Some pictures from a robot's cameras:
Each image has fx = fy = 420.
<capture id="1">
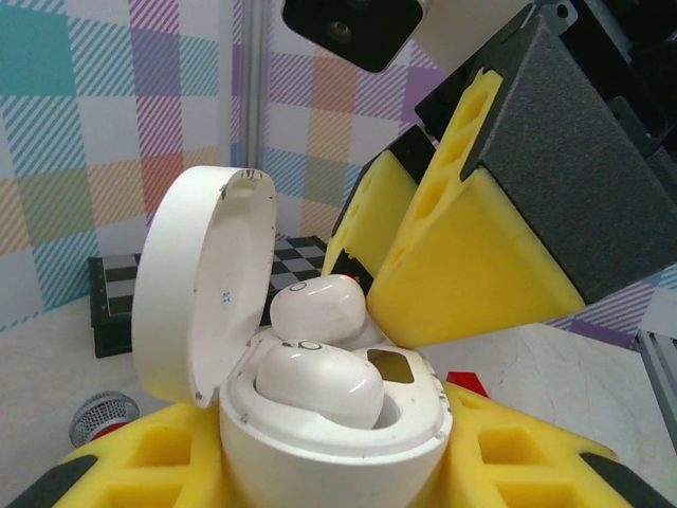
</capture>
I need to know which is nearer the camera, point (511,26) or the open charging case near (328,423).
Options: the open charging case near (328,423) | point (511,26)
the open charging case near (328,423)
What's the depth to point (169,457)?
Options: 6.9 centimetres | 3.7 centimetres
6.9 centimetres
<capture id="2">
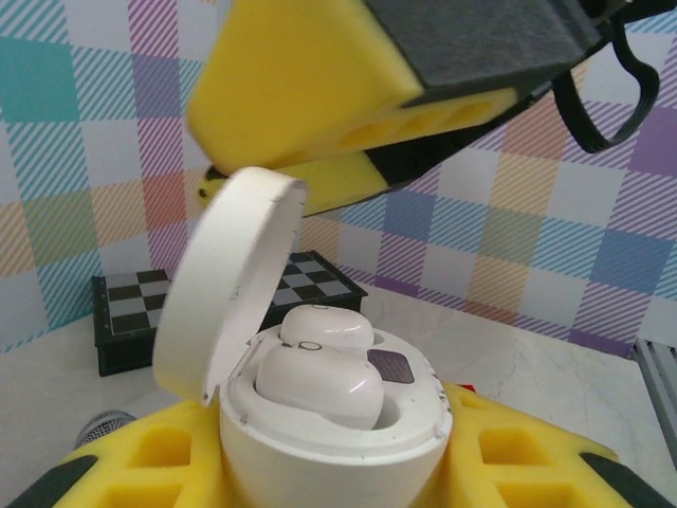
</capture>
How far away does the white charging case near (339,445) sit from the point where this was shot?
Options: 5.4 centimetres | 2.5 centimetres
5.4 centimetres
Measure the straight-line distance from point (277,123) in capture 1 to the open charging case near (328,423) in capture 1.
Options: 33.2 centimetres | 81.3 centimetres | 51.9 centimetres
81.3 centimetres
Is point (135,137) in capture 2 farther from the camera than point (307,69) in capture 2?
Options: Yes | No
Yes
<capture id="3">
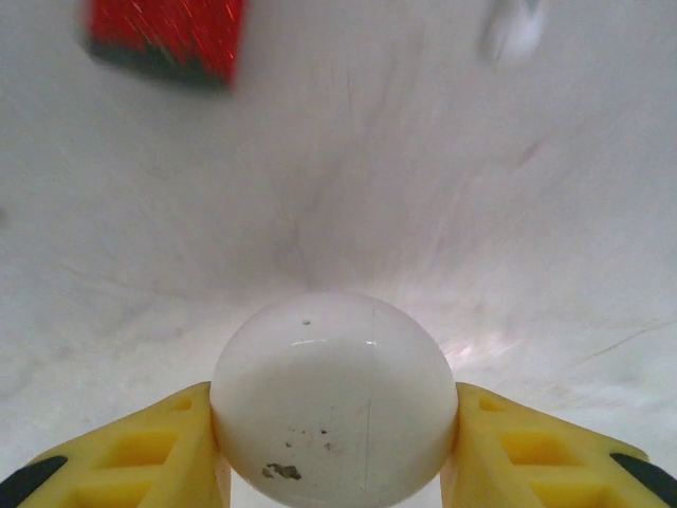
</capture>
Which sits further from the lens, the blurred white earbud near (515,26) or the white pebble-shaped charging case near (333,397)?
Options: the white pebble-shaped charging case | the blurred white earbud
the blurred white earbud
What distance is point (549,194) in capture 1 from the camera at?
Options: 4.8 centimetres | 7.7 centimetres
7.7 centimetres
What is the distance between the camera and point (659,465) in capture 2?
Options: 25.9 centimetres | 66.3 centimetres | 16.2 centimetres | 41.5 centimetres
41.5 centimetres
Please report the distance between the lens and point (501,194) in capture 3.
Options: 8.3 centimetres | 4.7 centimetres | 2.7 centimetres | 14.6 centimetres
14.6 centimetres
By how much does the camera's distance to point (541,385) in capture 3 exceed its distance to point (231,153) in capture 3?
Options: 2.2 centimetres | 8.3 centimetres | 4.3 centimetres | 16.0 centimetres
2.2 centimetres
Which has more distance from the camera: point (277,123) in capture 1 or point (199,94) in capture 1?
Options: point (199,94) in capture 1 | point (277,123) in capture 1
point (277,123) in capture 1
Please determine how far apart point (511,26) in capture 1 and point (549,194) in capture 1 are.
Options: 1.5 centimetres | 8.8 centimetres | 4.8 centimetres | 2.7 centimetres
4.8 centimetres
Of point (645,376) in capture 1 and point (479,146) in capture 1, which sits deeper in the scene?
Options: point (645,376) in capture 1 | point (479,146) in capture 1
point (645,376) in capture 1
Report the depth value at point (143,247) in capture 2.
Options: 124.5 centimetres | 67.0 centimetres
67.0 centimetres
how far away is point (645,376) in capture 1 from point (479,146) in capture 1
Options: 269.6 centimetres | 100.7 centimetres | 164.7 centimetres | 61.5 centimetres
61.5 centimetres
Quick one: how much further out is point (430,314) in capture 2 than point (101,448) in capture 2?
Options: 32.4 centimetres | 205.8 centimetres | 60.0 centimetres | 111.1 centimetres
60.0 centimetres
